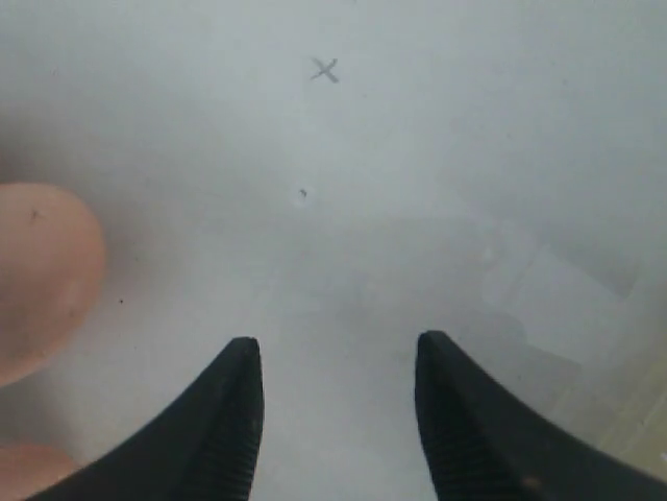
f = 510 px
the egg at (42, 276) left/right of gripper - left
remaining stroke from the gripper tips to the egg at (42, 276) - 2.2 cm
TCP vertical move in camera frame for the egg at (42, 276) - up
